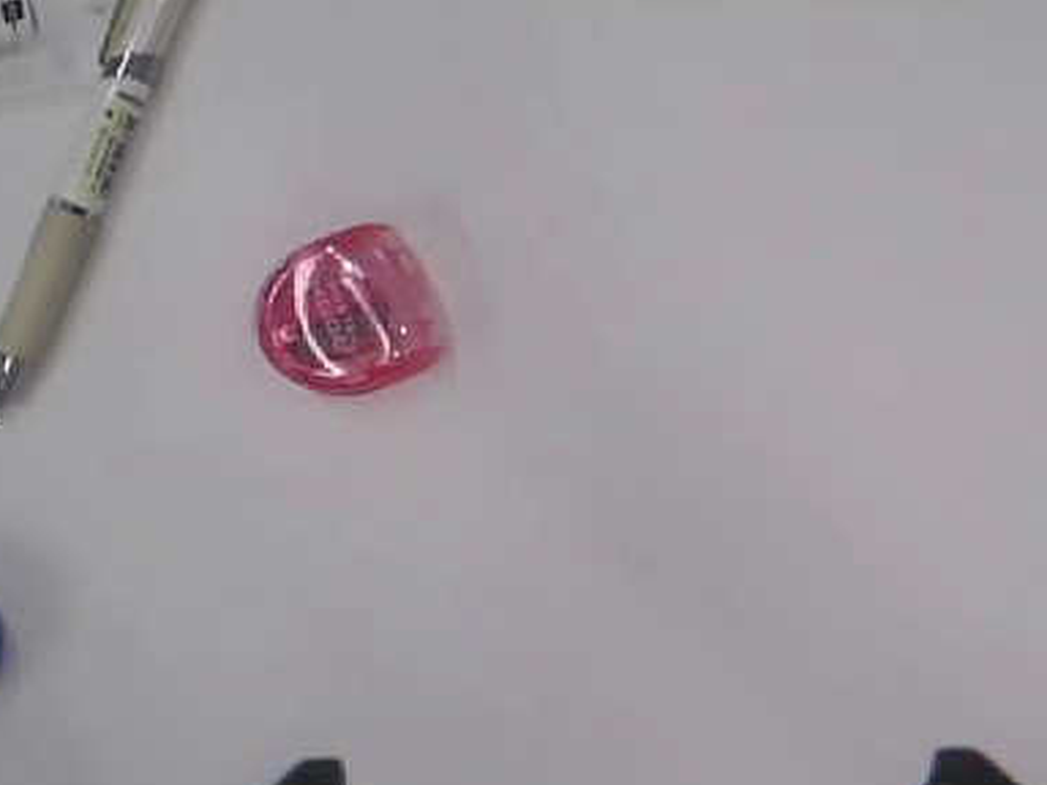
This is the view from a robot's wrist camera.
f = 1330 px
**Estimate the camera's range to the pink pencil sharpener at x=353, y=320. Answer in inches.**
Depth: 12.4 in.

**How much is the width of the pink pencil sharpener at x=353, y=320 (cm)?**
4.2 cm, roughly.

